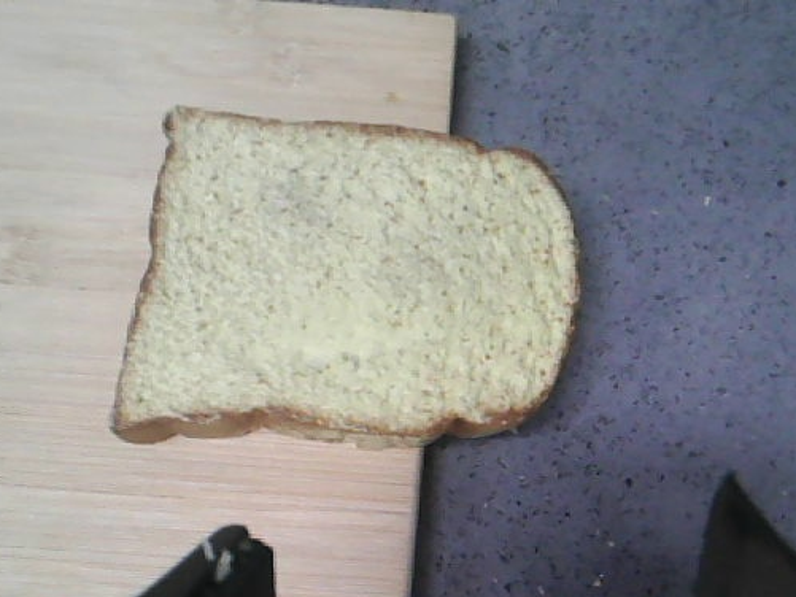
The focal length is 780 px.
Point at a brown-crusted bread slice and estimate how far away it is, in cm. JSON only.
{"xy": [364, 285], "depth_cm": 25.7}
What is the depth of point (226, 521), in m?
0.246
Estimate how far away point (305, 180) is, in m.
0.268
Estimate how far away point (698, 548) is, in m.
0.265
